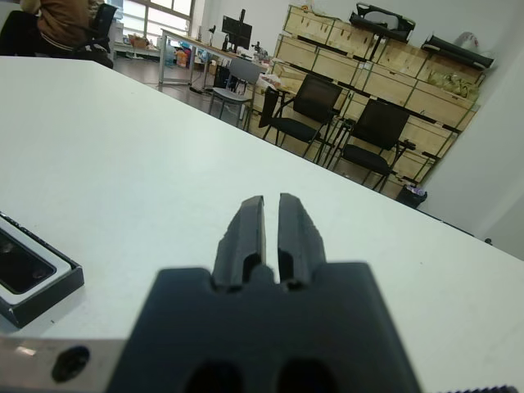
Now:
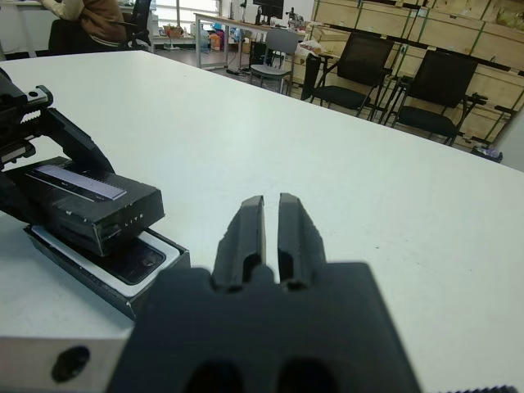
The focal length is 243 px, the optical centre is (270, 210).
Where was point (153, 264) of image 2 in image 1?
[42, 277]
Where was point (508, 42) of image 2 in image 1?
[436, 99]
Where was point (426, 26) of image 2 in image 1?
[370, 78]
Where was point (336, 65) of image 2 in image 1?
[292, 100]
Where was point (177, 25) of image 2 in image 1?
[143, 36]
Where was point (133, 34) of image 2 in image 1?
[92, 39]
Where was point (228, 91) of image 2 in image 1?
[175, 113]
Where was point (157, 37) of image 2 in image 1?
[120, 44]
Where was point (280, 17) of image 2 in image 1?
[246, 48]
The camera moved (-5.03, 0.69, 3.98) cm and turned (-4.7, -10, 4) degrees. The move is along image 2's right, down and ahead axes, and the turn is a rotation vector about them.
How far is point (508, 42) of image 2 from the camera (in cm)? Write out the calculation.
In image 1: (436, 99)
Lens distortion: too large to triangulate
Estimated depth ≈ 161.8 cm
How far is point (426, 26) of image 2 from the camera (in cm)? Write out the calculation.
In image 1: (370, 78)
Lens distortion: small
Corrected for the turn = (370, 78) rotated by (4.7, 10, -4) degrees = (419, 27)
Parallax in x = 419 - 426 = -7 px, too small to triangulate
Estimated depth ≈ 185.4 cm
